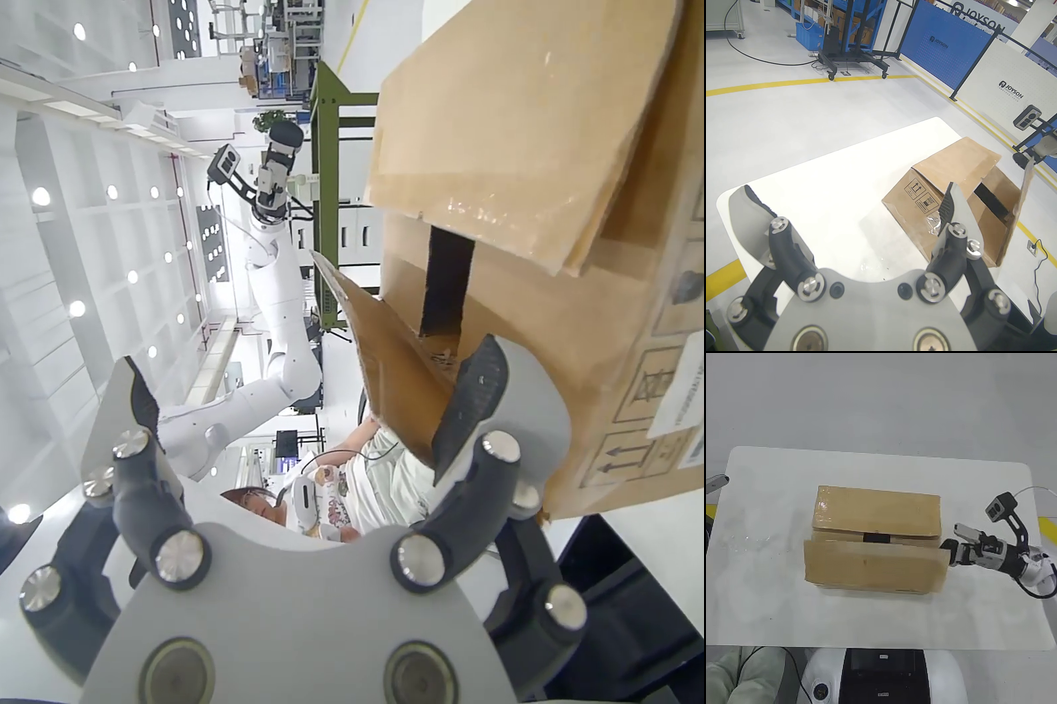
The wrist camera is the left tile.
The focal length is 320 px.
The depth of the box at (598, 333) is 4.8 inches.
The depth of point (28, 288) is 124.7 inches.
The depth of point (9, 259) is 115.6 inches.
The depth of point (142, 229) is 205.0 inches.
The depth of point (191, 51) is 186.4 inches.
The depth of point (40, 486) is 123.2 inches.
